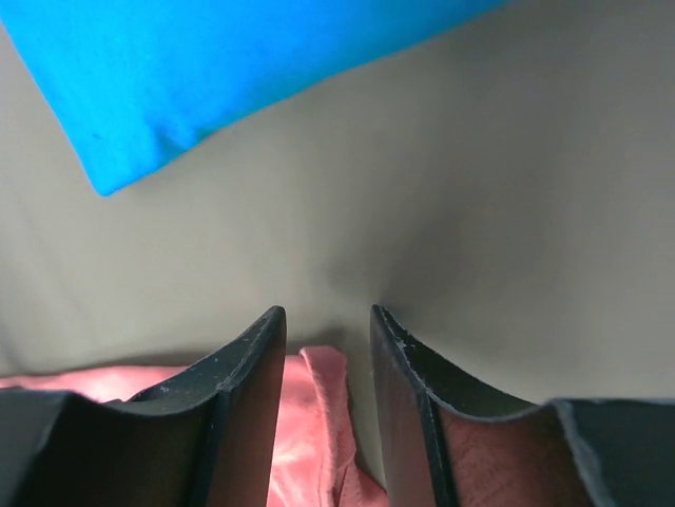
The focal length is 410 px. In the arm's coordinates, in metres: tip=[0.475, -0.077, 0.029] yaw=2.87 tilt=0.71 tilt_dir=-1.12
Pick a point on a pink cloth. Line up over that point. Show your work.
Pink cloth: at (314, 472)
Spot straight below the gripper: (341, 301)
Error right in the image ~ 0.001 m
Error up in the image ~ -0.065 m
Image right, in the arm's axes = (cos(yaw), sin(yaw)) = (cos(2.87), sin(2.87)) = (-0.963, 0.268)
Image up, in the arm's axes = (-sin(yaw), cos(yaw)) = (-0.268, -0.963)
Move = error right * image right + error up * image up = 0.001 * (-0.963, 0.268) + (-0.065) * (-0.268, -0.963) = (0.016, 0.063) m
Goal = tip + move = (0.475, -0.077) + (0.016, 0.063) = (0.491, -0.014) m
Distance to move = sqrt(0.016**2 + 0.063**2) = 0.065 m
Lined up to begin with (within 0.02 m)? 0.065 >= 0.02, so no
